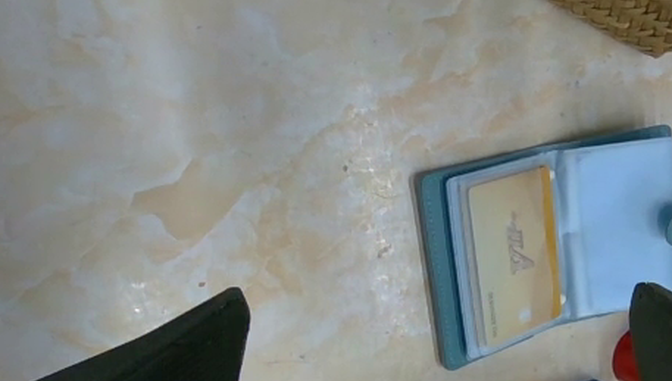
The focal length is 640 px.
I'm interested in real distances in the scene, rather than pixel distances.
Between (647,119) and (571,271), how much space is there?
0.350ft

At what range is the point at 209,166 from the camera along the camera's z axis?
274mm

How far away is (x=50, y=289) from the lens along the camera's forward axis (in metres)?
0.26

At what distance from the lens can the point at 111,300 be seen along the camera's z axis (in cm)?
26.6

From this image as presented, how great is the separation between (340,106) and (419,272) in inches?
3.57

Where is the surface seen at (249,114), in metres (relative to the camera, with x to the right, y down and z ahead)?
(-0.035, -0.032, 0.278)

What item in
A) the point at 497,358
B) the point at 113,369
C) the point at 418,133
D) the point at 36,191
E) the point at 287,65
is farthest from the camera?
the point at 497,358

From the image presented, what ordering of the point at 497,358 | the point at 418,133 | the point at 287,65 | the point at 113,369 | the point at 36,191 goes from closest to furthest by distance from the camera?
the point at 113,369 < the point at 36,191 < the point at 287,65 < the point at 418,133 < the point at 497,358

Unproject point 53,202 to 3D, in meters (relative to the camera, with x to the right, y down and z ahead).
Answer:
(-0.103, 0.005, 0.256)

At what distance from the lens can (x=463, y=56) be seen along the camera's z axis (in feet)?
1.02

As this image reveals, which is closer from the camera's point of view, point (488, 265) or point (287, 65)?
point (287, 65)

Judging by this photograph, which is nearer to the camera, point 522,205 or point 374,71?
point 374,71

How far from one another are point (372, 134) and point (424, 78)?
38mm

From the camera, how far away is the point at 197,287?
27.7 centimetres

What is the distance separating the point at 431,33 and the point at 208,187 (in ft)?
0.41

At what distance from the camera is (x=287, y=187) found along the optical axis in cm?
28.7

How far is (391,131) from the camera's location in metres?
0.30

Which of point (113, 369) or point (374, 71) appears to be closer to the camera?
point (113, 369)

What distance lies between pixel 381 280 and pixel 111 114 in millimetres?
137

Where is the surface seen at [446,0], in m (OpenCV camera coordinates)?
(0.053, -0.091, 0.304)

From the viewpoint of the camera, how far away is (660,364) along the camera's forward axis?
11.7 cm

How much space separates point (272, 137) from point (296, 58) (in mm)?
36

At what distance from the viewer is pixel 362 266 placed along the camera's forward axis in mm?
303
